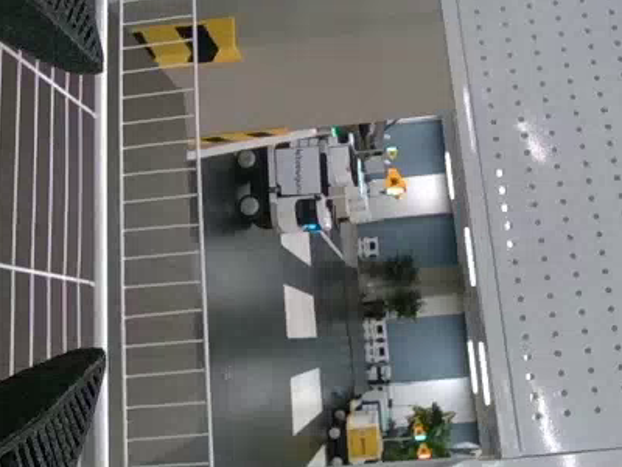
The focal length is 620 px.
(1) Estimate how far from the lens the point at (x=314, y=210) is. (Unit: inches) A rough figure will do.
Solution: ~181 inches.
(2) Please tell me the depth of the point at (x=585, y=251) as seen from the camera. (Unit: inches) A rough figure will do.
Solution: ~20 inches.
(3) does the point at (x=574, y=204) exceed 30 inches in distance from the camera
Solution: No.
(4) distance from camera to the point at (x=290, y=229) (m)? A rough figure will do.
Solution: ~4.67 metres.
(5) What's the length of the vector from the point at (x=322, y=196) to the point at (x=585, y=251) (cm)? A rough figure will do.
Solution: ~409 centimetres.
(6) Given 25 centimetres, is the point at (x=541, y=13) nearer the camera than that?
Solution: No.
